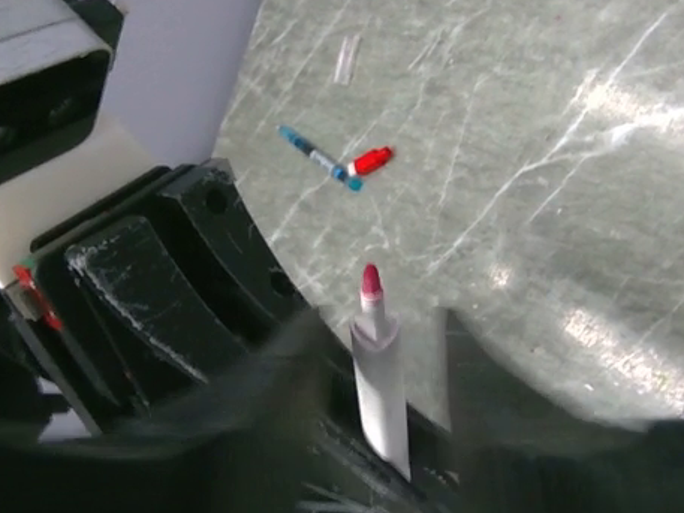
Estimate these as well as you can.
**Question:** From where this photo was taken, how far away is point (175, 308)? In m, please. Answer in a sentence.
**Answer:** Point (175, 308) has a depth from the camera of 0.166 meters.

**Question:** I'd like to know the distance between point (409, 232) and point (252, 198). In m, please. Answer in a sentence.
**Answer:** The vector from point (409, 232) to point (252, 198) has a length of 0.199 meters.

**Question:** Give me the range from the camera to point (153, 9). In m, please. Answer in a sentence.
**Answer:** Point (153, 9) lies at roughly 0.562 meters from the camera.

